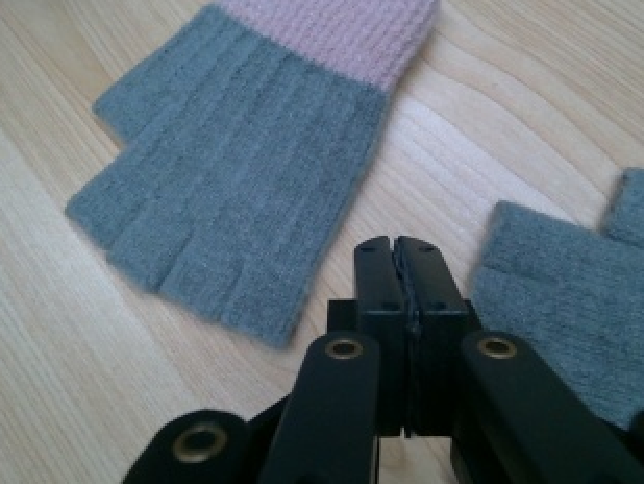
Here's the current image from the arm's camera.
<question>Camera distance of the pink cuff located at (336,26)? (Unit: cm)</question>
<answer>18.7 centimetres</answer>
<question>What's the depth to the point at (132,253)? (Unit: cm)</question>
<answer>16.7 centimetres</answer>
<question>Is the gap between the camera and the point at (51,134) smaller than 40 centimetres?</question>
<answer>yes</answer>
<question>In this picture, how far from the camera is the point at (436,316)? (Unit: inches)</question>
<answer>2.9 inches</answer>
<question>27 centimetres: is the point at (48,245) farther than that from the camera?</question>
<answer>no</answer>
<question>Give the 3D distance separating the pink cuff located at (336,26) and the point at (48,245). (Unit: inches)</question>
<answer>5.5 inches</answer>
